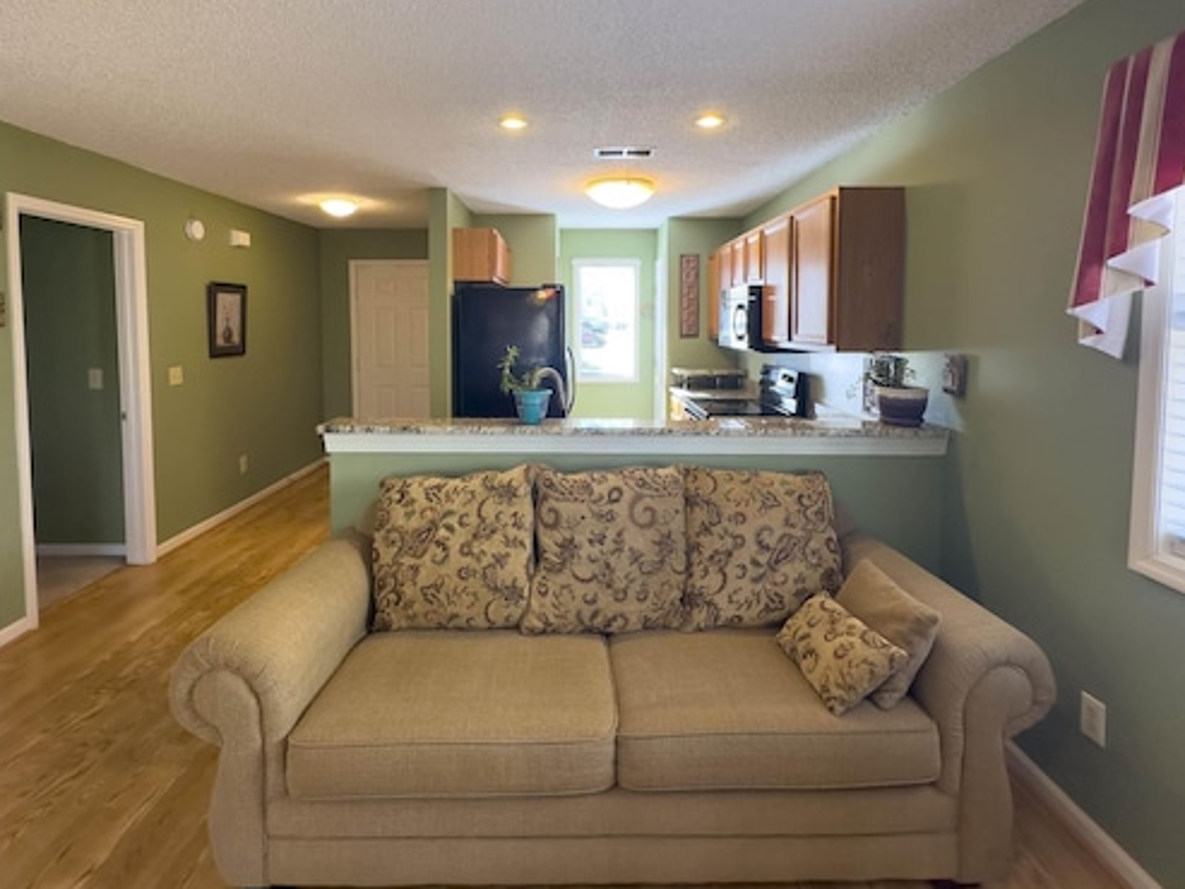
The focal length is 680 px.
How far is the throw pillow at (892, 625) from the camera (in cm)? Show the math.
Opposite edges: (835, 598), (922, 667)
True size ≈ 28.8 cm
Size in the image = √((922 − 835)² + (667 − 598)²) = 111 px
Distance from the camera = focal length × true size / size in the image = 680 × 28.8 / 111 = 176.4 cm
